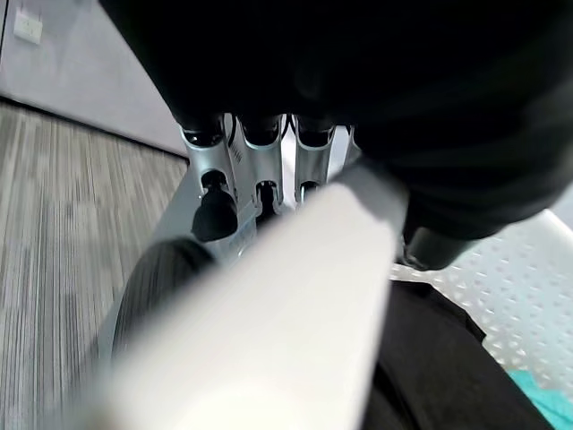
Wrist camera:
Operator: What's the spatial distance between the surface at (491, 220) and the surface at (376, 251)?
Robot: 1.1 inches
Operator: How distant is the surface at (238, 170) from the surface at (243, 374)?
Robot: 4.1 inches
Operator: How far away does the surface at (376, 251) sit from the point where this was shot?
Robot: 2.7 inches
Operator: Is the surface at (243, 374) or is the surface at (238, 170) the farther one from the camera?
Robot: the surface at (238, 170)
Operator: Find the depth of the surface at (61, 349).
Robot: 26.0 inches
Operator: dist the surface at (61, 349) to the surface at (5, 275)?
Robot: 9.4 inches
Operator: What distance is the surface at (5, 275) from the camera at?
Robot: 27.1 inches
